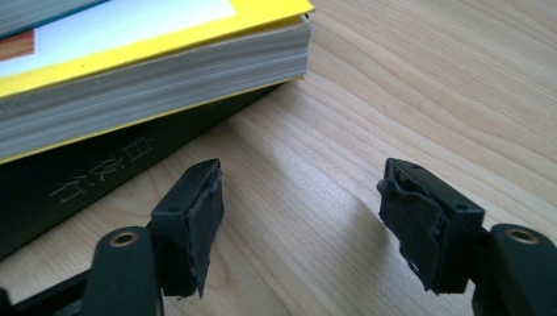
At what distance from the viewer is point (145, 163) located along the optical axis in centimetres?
10.9

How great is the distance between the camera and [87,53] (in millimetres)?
65

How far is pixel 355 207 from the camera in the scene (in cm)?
11.2

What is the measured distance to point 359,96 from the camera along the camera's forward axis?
0.458ft

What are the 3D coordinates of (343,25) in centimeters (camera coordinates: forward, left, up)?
(16.6, -3.8, 7.7)

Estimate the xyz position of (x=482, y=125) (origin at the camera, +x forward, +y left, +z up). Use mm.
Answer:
(135, -97, 15)

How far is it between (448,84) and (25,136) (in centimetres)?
17.1

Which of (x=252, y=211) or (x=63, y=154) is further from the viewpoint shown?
(x=252, y=211)

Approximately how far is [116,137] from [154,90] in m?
0.03

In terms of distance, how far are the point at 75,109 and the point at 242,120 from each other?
7.0 cm

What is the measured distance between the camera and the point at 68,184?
0.09 metres

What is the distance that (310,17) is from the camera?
168 mm

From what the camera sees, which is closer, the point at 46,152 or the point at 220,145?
the point at 46,152

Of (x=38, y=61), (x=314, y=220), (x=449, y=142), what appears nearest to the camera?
(x=38, y=61)

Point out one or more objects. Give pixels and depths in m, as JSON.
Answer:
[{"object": "yellow book", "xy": [132, 40], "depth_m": 0.068}, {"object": "black book", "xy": [79, 184], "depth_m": 0.092}]

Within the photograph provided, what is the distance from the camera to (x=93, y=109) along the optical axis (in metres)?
0.07

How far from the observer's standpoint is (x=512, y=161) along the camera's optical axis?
0.412ft

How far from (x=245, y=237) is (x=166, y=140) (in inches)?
1.84
